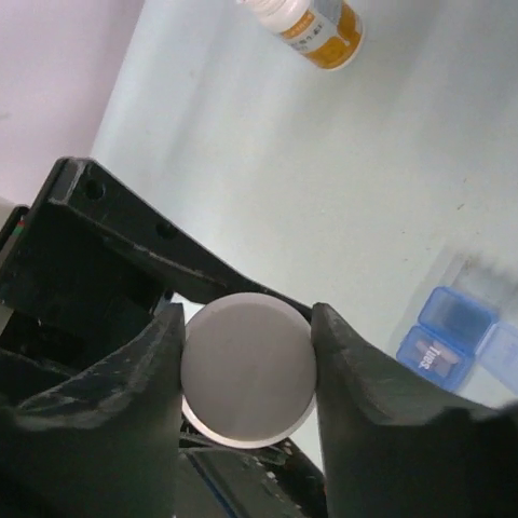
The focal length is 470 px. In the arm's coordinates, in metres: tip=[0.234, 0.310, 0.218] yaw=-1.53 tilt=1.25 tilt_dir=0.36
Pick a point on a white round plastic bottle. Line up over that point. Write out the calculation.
White round plastic bottle: pixel (317, 26)
Where the gripper would land: (458, 341)
Offset right in the picture: about -0.060 m
Offset up in the picture: about 0.228 m
Picture right, in the arm's axes = (cos(yaw), sin(yaw)) = (cos(-1.53), sin(-1.53)) = (0.041, -0.999)
Picture up, in the arm's axes = (-sin(yaw), cos(yaw)) = (0.999, 0.041)
Move = offset right * picture right + offset up * picture up = -0.060 * (0.041, -0.999) + 0.228 * (0.999, 0.041) = (0.225, 0.069) m
New position = tip + move = (0.234, 0.310) + (0.225, 0.069) = (0.459, 0.379) m
Length of the move = sqrt(0.225^2 + 0.069^2) = 0.235 m
Lined up before moving (within 0.02 m)? 0.235 >= 0.02, so no
